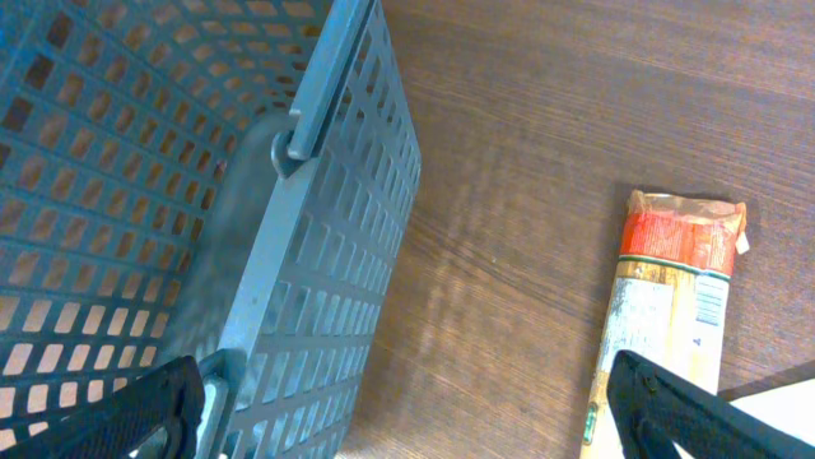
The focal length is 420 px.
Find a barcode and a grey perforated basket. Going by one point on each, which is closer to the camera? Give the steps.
Barcode: at (711, 287), depth ≈ 32.9 cm
Grey perforated basket: at (210, 163), depth ≈ 46.2 cm
Comparison: 32.9 < 46.2
Answer: barcode
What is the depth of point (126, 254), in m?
0.392
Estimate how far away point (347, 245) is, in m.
0.257
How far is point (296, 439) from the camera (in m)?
0.249
